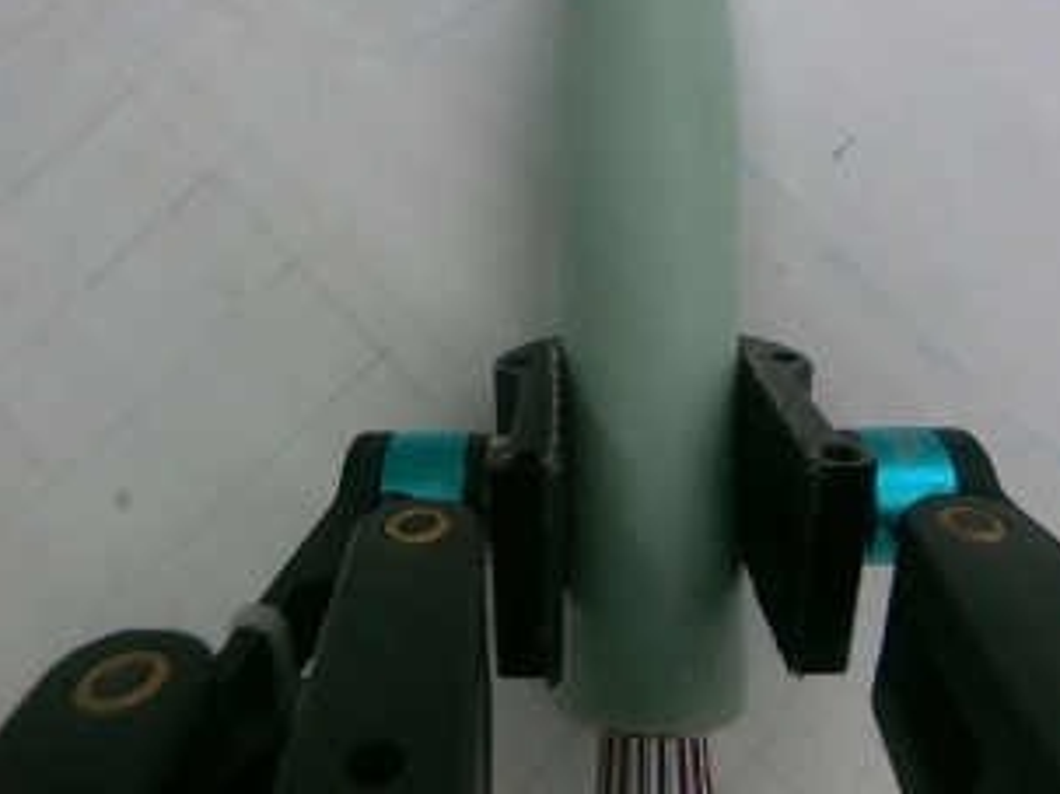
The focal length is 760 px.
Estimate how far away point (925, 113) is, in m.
0.116
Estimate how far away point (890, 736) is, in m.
0.074
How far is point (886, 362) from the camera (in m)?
0.113
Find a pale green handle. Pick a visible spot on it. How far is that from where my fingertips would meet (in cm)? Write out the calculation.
Where the fingertips would meet: at (625, 432), depth ≈ 11.2 cm
Pale green handle: at (655, 662), depth ≈ 8.6 cm
Forward = object depth - fingertip depth = 8.6 - 11.2 = -2.6 cm
Right of the fingertips ≈ 0.1 cm
Down from the fingertips ≈ 2.4 cm
Total distance = √(forward² + right² + down²) = √((-2.6)² + 0.1² + 2.4²) = 3.5 cm
